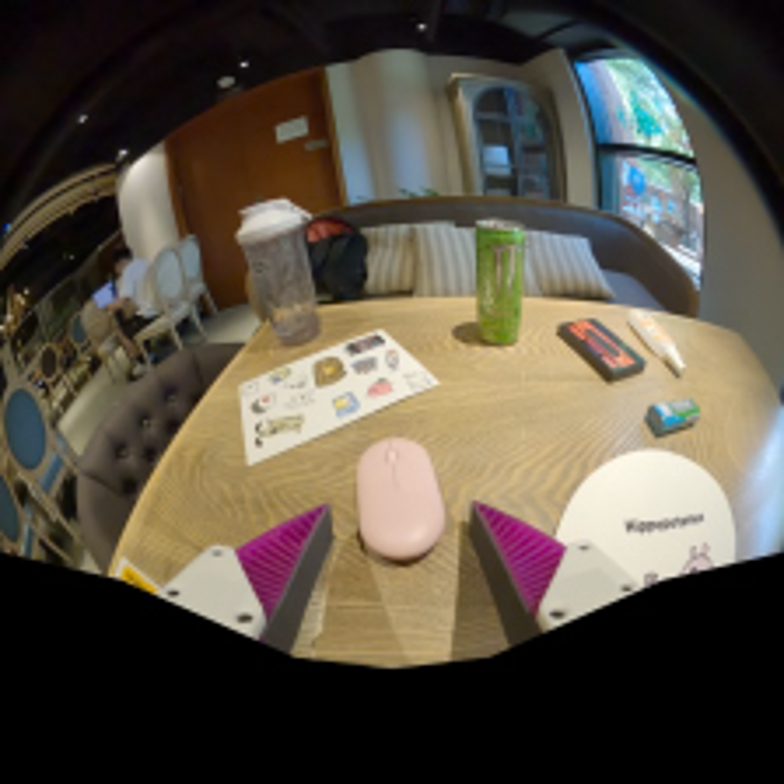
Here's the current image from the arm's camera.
1. With the camera at the origin and axes x right, y down, z forward, what are the coordinates of the pink mouse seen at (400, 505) in inches?
0.2, 3.0, 7.7
2. position of the dark book wrt camera, x right, y down, z forward, units inches?
10.1, -2.1, 12.3
